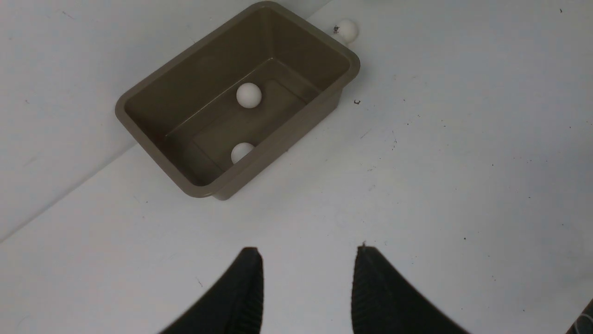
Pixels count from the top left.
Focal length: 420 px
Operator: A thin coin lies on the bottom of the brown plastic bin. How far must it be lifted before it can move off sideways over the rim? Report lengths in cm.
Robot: 9.3 cm
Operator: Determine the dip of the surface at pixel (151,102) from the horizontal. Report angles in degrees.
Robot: 83°
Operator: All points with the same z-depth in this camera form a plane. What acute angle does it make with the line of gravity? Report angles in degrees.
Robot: 58°
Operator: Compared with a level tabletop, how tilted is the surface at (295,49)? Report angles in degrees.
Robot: 81°
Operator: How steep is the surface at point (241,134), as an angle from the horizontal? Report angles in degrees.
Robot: 0°
